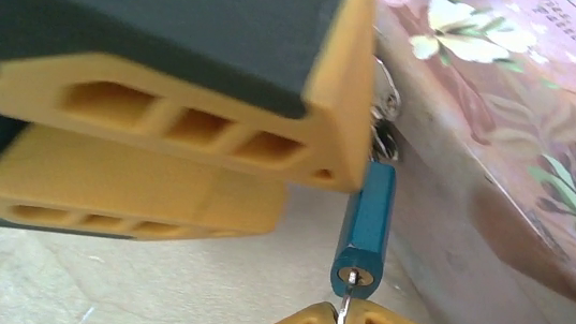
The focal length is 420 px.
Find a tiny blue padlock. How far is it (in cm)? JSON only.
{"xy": [363, 239], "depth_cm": 9.9}
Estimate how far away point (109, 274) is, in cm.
15.7
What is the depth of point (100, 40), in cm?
4.0
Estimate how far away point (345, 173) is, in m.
0.07
